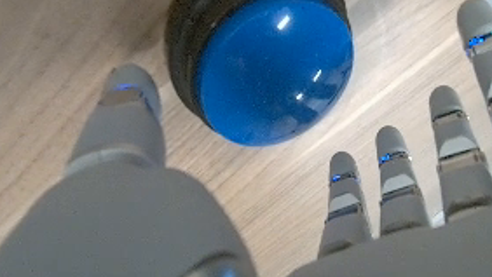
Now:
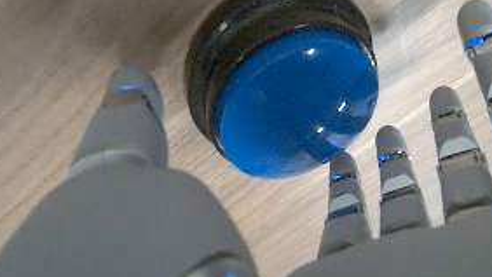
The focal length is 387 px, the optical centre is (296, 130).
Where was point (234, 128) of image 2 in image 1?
[216, 96]
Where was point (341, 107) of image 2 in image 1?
[317, 74]
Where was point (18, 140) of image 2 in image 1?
[5, 117]
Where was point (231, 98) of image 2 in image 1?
[209, 66]
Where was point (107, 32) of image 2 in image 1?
[86, 3]
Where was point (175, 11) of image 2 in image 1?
out of view
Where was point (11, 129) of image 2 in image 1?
out of view
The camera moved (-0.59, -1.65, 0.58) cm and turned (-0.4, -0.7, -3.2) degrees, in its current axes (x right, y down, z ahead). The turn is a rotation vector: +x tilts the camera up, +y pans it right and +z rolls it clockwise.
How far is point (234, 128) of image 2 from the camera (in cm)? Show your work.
Same point in image 1: (216, 96)
Lens distortion: small
Corrected for the turn = (216, 96) rotated by (0.4, 0.7, 3.2) degrees = (223, 89)
Shift in y = 89 - 128 = -39 px
Pixels from centre = 89 - 130 = -41 px
Depth = (focal length * move down - pixels from centre * move ahead) / shift = (387 * (-1.65) - (-41) * 0.58) / (-39) = (-638.55 - (-23.78)) / (-39) = -614.77 / (-39) = 15.8 cm
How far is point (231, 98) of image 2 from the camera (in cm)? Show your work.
Same point in image 1: (209, 66)
Lens distortion: small, but non-square pixels can throw off triangulation
Estimated depth ≈ 14.4 cm
